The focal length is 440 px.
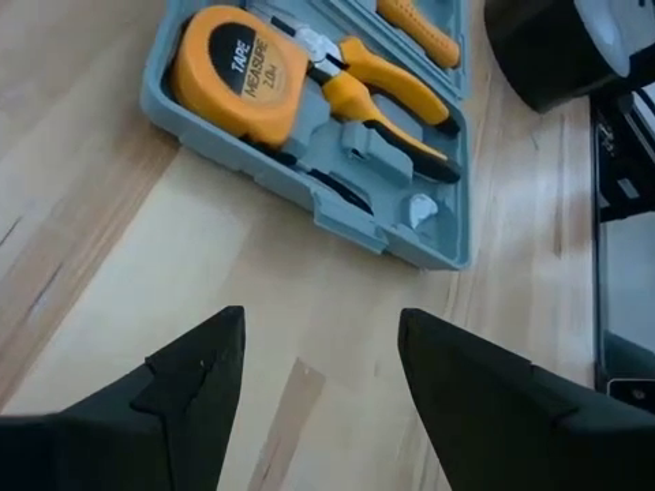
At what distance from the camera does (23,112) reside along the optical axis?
15.1 cm

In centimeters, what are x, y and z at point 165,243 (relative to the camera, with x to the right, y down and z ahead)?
(-6.6, -0.1, 17.4)

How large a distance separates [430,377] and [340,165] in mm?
165

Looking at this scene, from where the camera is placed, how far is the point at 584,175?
20.76 inches

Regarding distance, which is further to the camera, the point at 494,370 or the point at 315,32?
the point at 315,32

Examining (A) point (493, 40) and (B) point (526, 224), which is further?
(A) point (493, 40)

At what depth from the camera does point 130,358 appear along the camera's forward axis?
15.4 cm

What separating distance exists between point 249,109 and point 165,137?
3.8 centimetres

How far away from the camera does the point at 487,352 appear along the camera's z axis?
82 mm

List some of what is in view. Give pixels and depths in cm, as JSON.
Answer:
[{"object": "yellow tape measure", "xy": [239, 75], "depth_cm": 18.6}]

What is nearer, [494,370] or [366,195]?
[494,370]

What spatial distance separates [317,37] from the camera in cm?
23.6

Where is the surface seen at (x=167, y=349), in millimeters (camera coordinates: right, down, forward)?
(-29, 19, 76)

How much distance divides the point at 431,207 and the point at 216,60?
15.8 centimetres

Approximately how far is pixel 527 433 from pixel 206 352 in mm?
51

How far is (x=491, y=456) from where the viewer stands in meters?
0.071

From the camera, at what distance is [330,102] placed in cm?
23.8

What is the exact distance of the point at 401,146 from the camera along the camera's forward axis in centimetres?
25.9
